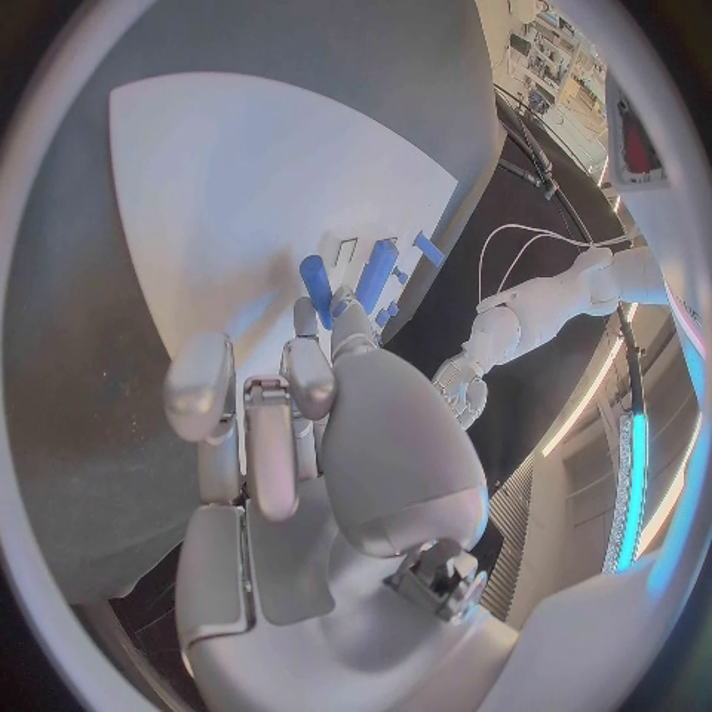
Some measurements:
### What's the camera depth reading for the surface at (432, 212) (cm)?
25.3 cm

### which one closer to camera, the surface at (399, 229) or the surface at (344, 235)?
The surface at (344, 235)

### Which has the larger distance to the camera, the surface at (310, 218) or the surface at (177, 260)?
The surface at (310, 218)

